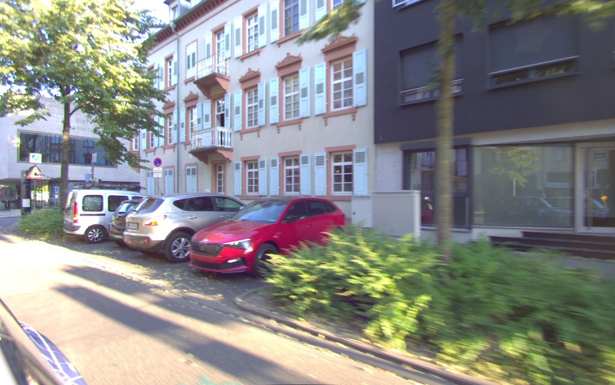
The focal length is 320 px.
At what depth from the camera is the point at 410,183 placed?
33.3ft

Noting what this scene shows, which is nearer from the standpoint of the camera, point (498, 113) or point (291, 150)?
point (498, 113)

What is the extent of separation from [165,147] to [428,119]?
16.1m

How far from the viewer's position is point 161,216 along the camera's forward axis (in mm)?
7126

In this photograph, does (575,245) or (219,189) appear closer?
(575,245)

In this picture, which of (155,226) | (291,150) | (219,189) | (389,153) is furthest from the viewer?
(219,189)

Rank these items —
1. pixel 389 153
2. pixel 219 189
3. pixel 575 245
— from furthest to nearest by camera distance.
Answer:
pixel 219 189 > pixel 389 153 > pixel 575 245

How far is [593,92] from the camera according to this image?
23.7ft

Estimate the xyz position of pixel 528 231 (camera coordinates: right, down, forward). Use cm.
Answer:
(601, 103, 851)

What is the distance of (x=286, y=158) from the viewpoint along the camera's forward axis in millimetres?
13681

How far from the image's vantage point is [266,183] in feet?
46.4

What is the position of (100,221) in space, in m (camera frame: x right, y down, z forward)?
(-6.74, 0.96, 10.66)

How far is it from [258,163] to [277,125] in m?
1.93

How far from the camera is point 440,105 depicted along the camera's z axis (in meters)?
4.26

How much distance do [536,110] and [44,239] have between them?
15.6 metres

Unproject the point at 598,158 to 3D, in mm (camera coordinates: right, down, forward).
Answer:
(7429, -802, 8024)

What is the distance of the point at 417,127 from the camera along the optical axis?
975cm

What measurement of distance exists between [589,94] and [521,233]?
11.5 feet

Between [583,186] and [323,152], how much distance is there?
7697 mm

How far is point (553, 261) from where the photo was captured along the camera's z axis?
23.0 ft

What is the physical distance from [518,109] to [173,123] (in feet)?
57.0

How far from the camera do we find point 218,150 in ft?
49.6

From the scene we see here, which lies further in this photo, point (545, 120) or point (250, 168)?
point (250, 168)
